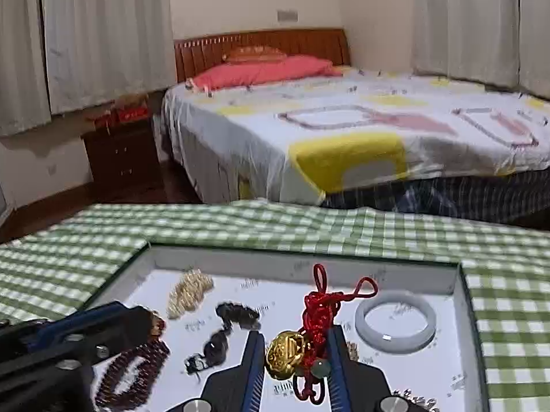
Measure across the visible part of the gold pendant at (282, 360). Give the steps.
Physical size ≈ 1.8 cm
Opposite edges: (275, 379), (294, 331)
Apparent size = √((294 − 275)² + (379 − 331)²) = 52 px
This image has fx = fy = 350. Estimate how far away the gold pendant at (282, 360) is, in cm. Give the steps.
Distance = focal length × physical size ÷ apparent size = 350 × 1.8 ÷ 52 = 12.1 cm
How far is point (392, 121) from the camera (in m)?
0.690
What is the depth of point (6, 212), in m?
1.891
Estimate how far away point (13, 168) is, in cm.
192.7
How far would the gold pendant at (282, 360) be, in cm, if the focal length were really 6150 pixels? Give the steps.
Distance = focal length × physical size ÷ apparent size = 6150 × 1.8 ÷ 52 = 212.9 cm
